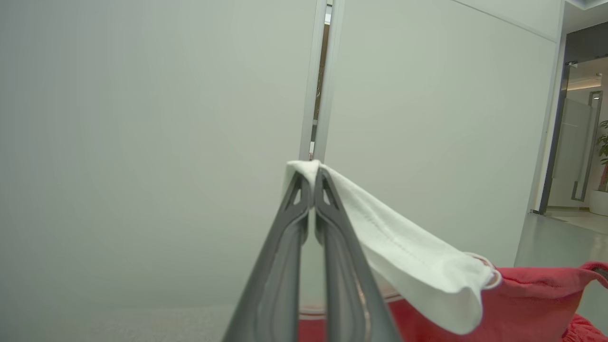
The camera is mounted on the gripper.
Say the depth of pixel <90, 76>.
Close to 553 mm.
Say the depth of pixel <184, 331>.
Close to 354 mm.
Say the depth of pixel <45, 197>.
Close to 553 mm.
Say the depth of pixel <510, 42>.
Close to 851 mm.
Say the depth of pixel <359, 68>.
Close to 723 mm.
Say the depth of pixel <255, 173>.
Close to 676 mm.
